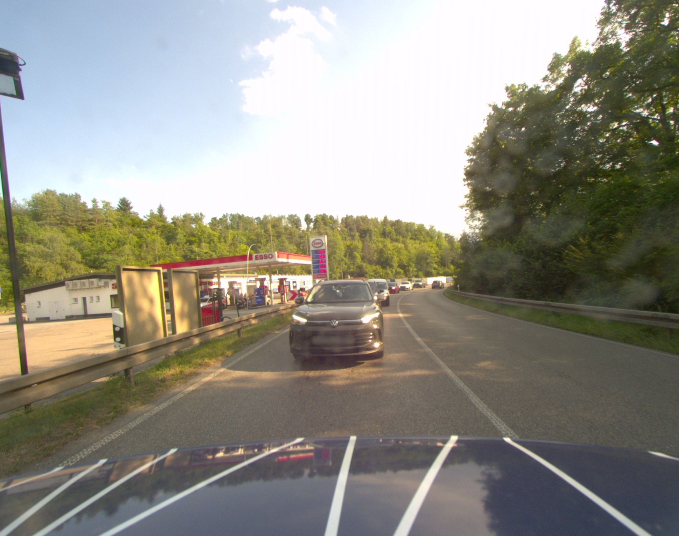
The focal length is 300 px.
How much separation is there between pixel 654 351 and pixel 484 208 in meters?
26.3

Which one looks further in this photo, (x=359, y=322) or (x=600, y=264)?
(x=600, y=264)

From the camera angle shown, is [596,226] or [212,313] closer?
[212,313]

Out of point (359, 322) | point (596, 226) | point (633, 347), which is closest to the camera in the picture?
point (359, 322)

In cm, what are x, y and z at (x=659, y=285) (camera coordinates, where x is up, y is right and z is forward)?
(-54, 977, 862)

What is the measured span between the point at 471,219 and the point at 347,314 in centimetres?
4544

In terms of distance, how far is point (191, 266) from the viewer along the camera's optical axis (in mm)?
32181

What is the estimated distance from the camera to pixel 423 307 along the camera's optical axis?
59.0 feet

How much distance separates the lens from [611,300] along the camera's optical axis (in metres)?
9.59

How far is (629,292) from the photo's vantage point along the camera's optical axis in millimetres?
8312

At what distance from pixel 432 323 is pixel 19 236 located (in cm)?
11135

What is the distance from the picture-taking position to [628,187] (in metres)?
15.2

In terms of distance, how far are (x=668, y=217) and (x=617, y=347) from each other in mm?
11191

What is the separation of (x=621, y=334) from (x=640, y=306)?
10.9ft

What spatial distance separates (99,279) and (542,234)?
4012 centimetres

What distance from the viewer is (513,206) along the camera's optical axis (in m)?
22.7

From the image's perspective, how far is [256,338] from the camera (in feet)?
30.4

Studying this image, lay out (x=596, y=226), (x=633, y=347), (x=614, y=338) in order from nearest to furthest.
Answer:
(x=633, y=347) < (x=614, y=338) < (x=596, y=226)

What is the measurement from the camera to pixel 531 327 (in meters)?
9.77

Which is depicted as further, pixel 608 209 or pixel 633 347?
pixel 608 209

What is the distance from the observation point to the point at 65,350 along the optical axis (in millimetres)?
13172

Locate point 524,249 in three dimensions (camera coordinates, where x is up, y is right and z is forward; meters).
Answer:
(0.92, 9.64, 15.15)

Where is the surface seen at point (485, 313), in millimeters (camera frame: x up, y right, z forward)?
(-2287, 7308, 14387)
